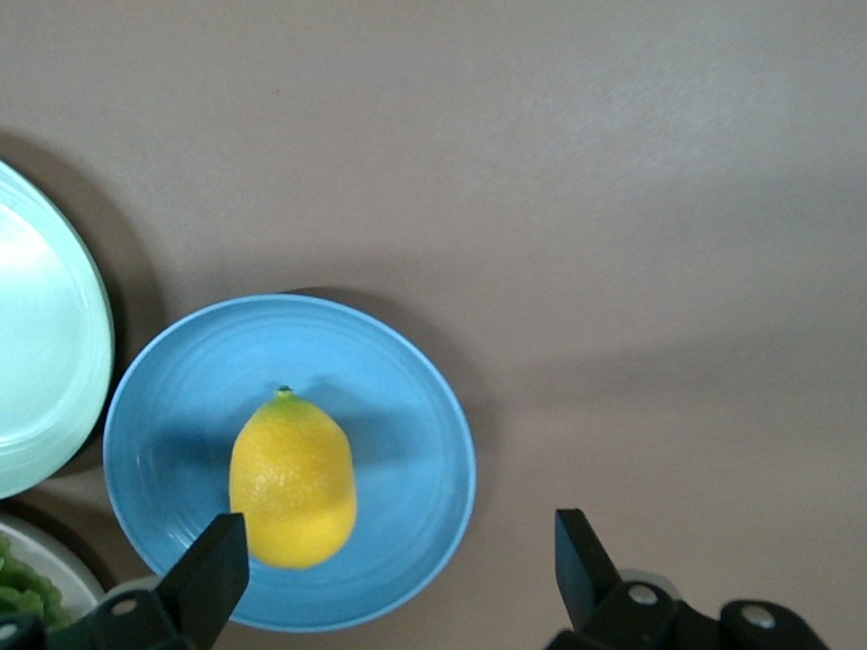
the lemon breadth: 2.3 inches
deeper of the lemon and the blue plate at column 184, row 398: the blue plate
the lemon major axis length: 3.3 inches
